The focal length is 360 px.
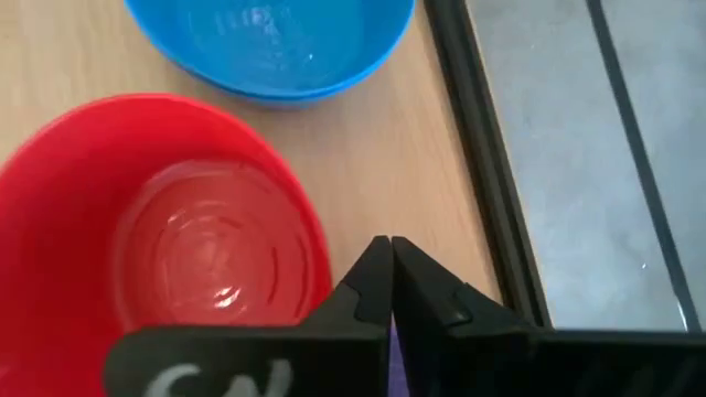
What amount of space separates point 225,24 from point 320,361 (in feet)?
0.708

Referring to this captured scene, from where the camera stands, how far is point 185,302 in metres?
0.178

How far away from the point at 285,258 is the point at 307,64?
112 mm

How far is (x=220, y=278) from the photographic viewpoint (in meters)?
0.183

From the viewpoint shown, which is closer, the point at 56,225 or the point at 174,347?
the point at 174,347

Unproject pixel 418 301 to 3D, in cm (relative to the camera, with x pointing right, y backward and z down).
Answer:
(1.3, -7.1, 2.1)

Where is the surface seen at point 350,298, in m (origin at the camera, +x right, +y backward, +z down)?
(0.000, -0.066, 0.019)

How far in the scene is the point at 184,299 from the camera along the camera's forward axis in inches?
7.04

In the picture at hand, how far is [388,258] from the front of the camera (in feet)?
0.283

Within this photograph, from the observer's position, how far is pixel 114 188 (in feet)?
0.524

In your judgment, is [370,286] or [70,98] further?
[70,98]

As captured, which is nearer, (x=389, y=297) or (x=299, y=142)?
(x=389, y=297)

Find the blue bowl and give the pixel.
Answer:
[270, 45]

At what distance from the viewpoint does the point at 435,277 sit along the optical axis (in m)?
0.076

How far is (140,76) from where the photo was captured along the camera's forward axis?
0.674ft

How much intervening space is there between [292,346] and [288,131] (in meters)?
0.195

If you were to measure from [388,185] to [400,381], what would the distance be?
0.111m

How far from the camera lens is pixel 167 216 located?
0.594ft
